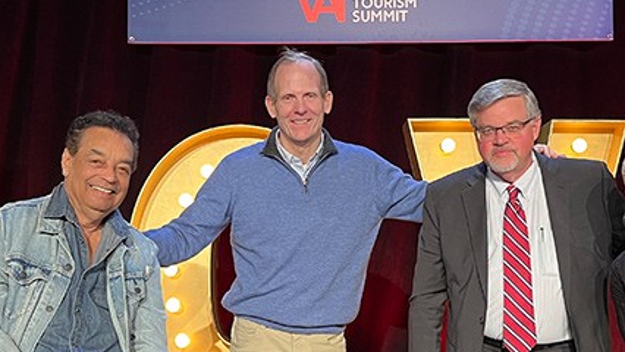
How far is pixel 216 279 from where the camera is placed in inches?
173

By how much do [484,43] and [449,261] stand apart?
2011 mm

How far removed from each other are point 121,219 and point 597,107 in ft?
8.18

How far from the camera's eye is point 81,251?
312cm

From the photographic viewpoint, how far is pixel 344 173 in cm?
358

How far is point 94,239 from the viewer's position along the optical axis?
10.5 ft

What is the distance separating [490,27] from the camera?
15.8 feet

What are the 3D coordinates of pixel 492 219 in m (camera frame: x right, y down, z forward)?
(0.50, 0.12, 3.10)

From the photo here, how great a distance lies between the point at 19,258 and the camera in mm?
3042

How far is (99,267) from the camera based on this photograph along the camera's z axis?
3120mm

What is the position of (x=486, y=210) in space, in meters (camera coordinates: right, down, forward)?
(0.49, 0.10, 3.10)

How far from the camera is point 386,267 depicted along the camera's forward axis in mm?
4901

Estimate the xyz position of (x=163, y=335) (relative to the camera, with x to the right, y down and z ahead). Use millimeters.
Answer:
(-417, 446, 3163)

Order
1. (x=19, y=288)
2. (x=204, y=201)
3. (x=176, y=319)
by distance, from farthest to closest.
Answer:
(x=176, y=319) → (x=204, y=201) → (x=19, y=288)

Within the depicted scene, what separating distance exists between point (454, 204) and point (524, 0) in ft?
6.33

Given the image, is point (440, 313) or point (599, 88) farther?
point (599, 88)

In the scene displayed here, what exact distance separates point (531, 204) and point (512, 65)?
1.95 m

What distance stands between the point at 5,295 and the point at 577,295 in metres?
1.54

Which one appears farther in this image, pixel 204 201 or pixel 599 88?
pixel 599 88

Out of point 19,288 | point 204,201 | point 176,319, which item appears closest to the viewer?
point 19,288

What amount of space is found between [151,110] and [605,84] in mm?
2016

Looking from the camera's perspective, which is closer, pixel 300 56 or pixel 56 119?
pixel 300 56

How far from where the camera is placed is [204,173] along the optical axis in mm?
4276
